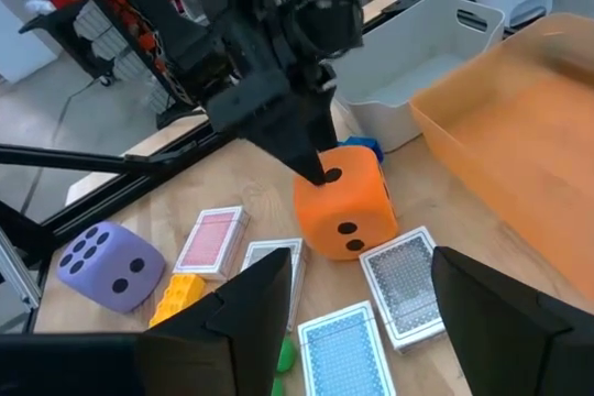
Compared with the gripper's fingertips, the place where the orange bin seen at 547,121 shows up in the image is higher.
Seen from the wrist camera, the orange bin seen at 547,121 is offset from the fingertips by 0.217 meters right.
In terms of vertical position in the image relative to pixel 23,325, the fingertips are further up.
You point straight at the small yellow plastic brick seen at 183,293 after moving 0.163 meters left and 0.168 meters down.
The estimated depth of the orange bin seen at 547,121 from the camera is 0.365 meters.
